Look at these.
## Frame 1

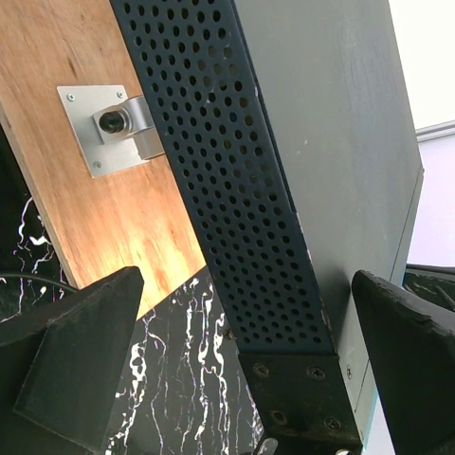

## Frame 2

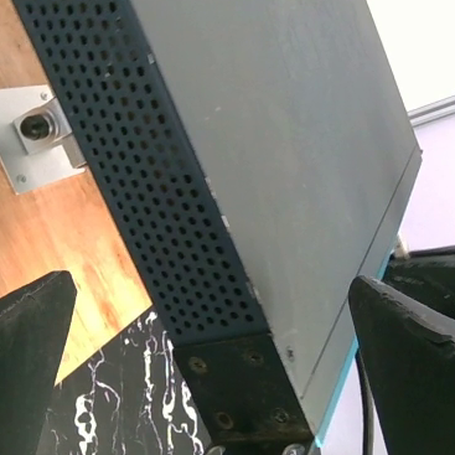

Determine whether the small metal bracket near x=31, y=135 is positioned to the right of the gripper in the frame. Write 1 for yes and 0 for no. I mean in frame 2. 0
